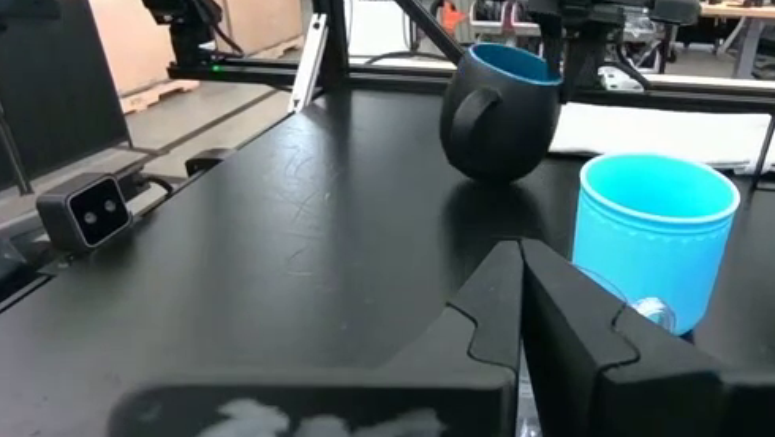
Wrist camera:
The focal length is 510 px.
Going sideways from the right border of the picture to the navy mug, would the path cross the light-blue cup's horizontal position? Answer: yes
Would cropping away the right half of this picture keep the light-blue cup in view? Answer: no
